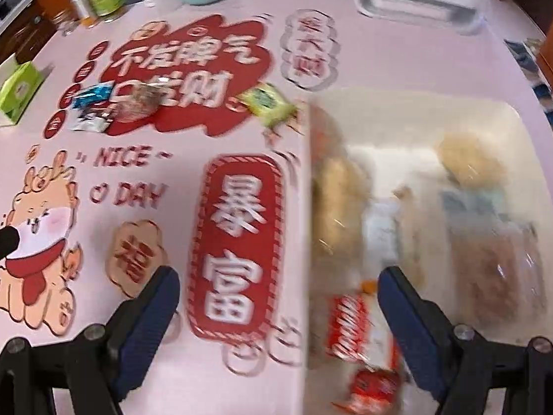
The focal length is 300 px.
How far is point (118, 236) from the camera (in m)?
0.31
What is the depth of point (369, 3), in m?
0.44
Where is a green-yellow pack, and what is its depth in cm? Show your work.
Position in the image: (270, 102)
Opposite edges: (256, 117), (280, 92)
Apparent size = √((280 - 256)² + (117 - 92)²) = 35 px
True size ≈ 4.4 cm
Distance from the camera = focal length · true size / apparent size = 300 · 4.4 / 35 = 37.7 cm
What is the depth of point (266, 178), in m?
0.33
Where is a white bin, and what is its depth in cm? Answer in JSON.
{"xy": [407, 104], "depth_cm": 27.3}
